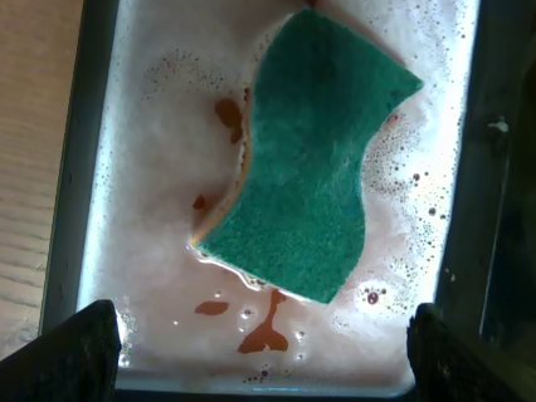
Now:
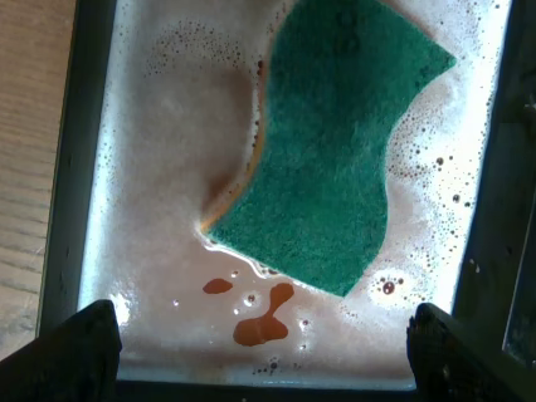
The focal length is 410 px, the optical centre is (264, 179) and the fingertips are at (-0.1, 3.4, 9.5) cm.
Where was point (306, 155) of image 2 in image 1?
[289, 173]
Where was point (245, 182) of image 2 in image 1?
[234, 198]
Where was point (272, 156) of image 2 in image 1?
[258, 174]
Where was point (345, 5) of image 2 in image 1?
[321, 35]
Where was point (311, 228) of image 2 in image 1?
[295, 239]
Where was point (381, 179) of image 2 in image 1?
[357, 192]
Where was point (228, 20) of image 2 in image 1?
[213, 49]
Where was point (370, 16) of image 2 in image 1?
[344, 45]
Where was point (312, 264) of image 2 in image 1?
[297, 274]
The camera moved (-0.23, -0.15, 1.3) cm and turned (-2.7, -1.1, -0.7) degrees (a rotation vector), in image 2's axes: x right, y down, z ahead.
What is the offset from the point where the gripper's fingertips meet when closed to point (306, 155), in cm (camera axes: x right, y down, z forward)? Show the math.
Match in image 1: (289, 173)
Lens distortion: small
With the camera's turn undone = (289, 173) rotated by (2.7, 1.1, 0.7) degrees = (297, 154)
Disparity in x = 297 - 306 = -9 px, too small to triangulate
Depth by eye ≈ 16.4 cm
Right of the camera = (x - centre x) · depth / focal length = (306 - 264) · 16.4 / 410 = 1.7 cm
Down from the camera = (y - centre y) · depth / focal length = (155 - 179) · 16.4 / 410 = -1.0 cm
From the fingertips = (right, down, depth) - fingertips = (1.7, -1.0, 16.4) - (-0.1, 3.4, 9.5) = (1.8, -4.4, 6.9) cm
Between the fingers? no
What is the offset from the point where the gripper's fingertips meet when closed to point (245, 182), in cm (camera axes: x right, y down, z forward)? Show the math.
Match in image 1: (234, 198)
Lens distortion: small
With the camera's turn undone = (234, 198) rotated by (2.7, 1.1, 0.7) degrees = (242, 178)
Disparity in y = 178 - 182 = -4 px, too small to triangulate
Depth by eye ≈ 16.7 cm
Right of the camera = (x - centre x) · depth / focal length = (245 - 264) · 16.7 / 410 = -0.8 cm
Down from the camera = (y - centre y) · depth / focal length = (182 - 179) · 16.7 / 410 = 0.1 cm
From the fingertips = (right, down, depth) - fingertips = (-0.8, 0.1, 16.7) - (-0.1, 3.4, 9.5) = (-0.7, -3.3, 7.2) cm
Between the fingers? no
